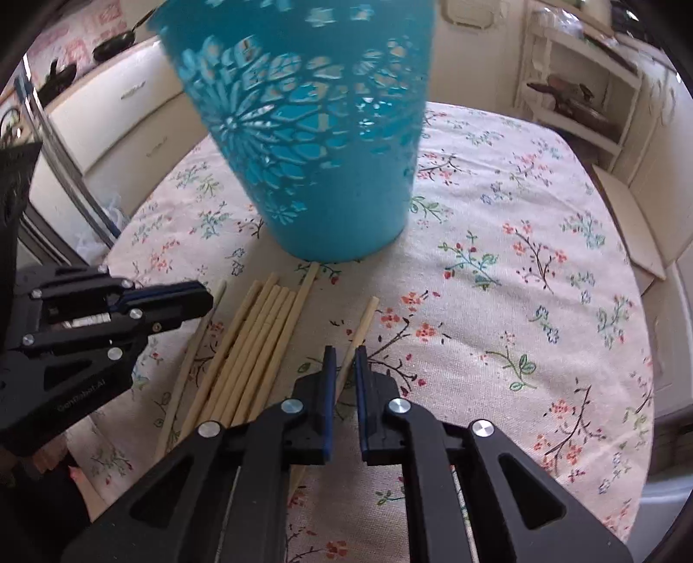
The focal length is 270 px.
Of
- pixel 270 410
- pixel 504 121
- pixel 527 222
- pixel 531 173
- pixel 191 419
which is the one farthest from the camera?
pixel 504 121

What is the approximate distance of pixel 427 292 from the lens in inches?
5.61

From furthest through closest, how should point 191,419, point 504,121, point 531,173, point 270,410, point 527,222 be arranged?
point 504,121 → point 531,173 → point 527,222 → point 191,419 → point 270,410

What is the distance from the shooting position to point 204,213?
0.670ft

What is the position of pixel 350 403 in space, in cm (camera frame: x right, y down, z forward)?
(0.2, 5.3, 11.7)

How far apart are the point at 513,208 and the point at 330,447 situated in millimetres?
197

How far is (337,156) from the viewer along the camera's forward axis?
94 mm

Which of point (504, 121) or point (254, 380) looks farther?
point (504, 121)

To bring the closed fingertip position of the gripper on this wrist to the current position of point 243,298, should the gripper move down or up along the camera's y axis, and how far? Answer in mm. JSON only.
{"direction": "up", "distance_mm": 31}

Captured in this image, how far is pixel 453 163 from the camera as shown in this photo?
201mm

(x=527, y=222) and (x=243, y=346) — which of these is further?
(x=527, y=222)

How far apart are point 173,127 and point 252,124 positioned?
1372 millimetres

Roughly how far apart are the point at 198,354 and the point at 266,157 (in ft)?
0.380

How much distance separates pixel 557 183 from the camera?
0.178m

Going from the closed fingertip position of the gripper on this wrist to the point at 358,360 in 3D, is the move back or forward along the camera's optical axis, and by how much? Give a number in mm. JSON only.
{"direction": "back", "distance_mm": 20}

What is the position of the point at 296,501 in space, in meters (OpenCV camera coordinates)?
(-0.023, 0.097, 0.092)

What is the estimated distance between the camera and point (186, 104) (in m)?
0.909

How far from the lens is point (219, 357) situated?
0.440 feet

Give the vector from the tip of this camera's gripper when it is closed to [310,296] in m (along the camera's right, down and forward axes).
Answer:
(-0.022, -0.033, 0.021)

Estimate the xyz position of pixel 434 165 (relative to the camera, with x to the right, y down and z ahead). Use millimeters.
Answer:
(75, -106, 201)

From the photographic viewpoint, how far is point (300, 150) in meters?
0.089

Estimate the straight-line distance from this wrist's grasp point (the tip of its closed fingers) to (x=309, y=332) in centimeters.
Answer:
2.7

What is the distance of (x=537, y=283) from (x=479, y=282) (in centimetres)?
4.2

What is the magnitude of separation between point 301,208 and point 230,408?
4.20 inches

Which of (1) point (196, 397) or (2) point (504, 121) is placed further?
(2) point (504, 121)

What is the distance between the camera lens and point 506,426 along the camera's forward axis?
97 mm

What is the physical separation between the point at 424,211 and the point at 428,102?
0.218m
